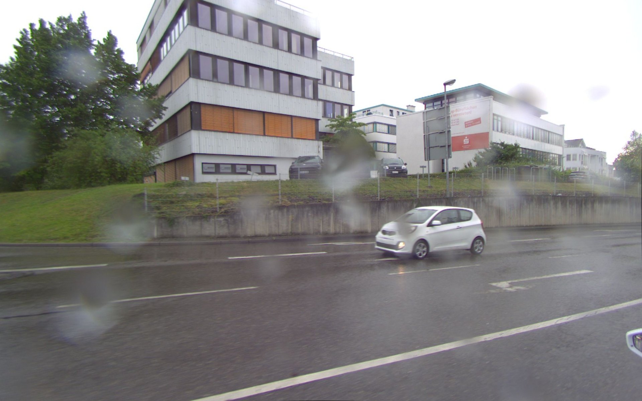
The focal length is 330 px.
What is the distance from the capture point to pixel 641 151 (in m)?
37.4

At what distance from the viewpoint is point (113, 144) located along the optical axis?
16.5m

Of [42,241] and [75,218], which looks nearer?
[42,241]

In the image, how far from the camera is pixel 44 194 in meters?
15.1

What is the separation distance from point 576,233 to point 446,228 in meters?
11.3

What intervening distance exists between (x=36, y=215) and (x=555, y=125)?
6886 centimetres

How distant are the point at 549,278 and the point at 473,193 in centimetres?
1284

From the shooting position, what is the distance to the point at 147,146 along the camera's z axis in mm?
18788

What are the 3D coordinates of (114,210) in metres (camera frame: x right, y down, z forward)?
(-7.92, 0.27, 12.47)

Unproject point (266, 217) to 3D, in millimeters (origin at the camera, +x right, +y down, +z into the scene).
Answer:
(-2304, 563, 13403)

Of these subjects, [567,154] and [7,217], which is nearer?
[7,217]

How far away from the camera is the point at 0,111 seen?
59.8 ft

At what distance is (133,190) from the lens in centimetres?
1360

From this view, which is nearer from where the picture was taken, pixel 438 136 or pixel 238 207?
pixel 238 207

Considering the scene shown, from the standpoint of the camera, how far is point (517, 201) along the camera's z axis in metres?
20.9

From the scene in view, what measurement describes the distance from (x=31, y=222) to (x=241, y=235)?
755cm

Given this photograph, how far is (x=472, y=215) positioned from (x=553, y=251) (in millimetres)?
2971

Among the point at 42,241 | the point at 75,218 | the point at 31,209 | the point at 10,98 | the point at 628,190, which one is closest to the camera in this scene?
the point at 42,241

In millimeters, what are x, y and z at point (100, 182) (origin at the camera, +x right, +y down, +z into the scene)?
(-11159, -981, 16470)

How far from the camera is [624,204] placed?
2759cm

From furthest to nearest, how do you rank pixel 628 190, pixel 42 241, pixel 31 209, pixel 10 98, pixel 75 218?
1. pixel 628 190
2. pixel 10 98
3. pixel 31 209
4. pixel 75 218
5. pixel 42 241

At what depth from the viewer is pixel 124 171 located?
58.3 feet

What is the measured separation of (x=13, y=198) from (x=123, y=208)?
7.61 metres
